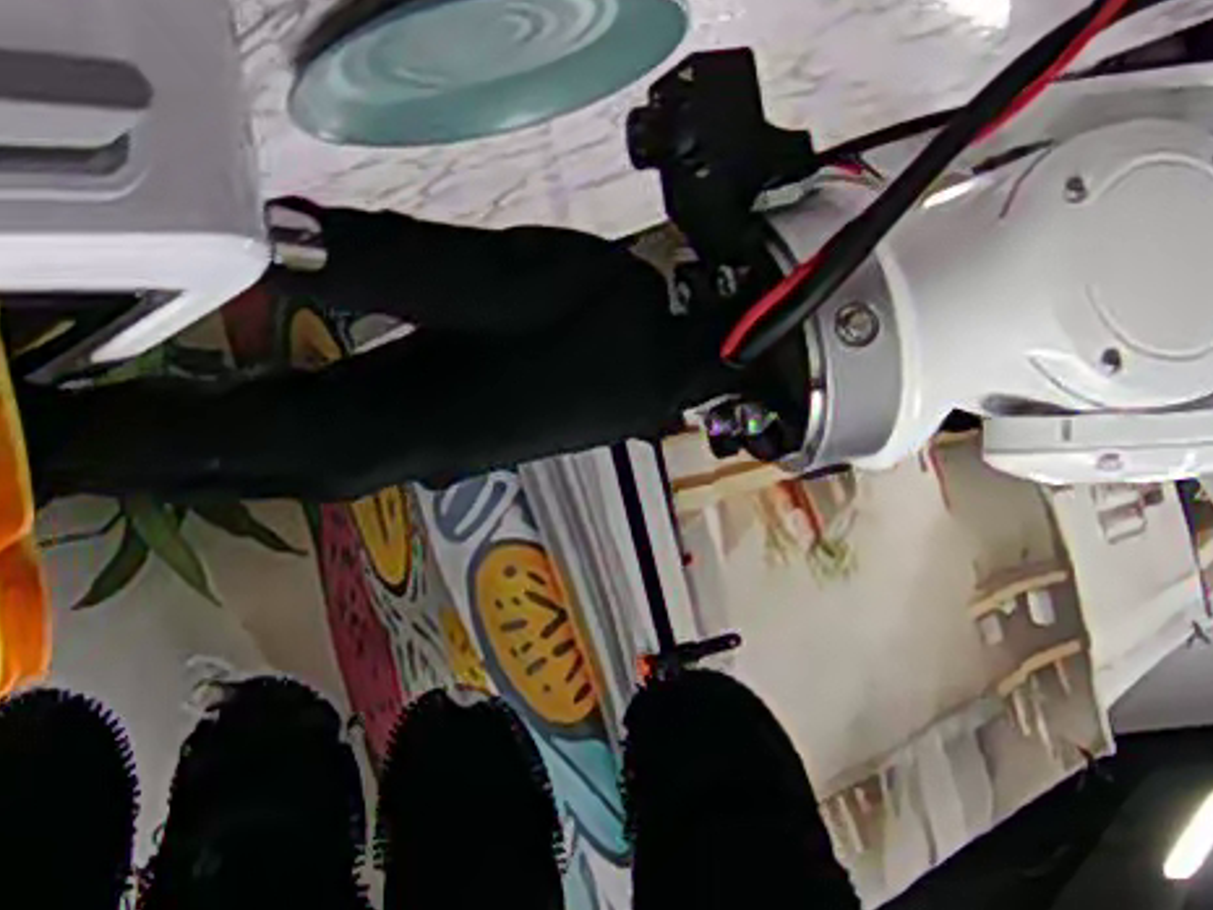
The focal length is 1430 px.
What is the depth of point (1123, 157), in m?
0.369
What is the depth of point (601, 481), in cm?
151.1
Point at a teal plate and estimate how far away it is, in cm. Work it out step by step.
Pixel: (502, 53)
Endpoints: (294, 114), (681, 0)
Span in the image = sqrt((681 - 294)**2 + (114 - 0)**2) = 403 px
Real span ~ 17.7 cm
Depth = focal length * real span / span in the image = 1430 * 17.7 / 403 = 62.8 cm
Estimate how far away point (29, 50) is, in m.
0.242
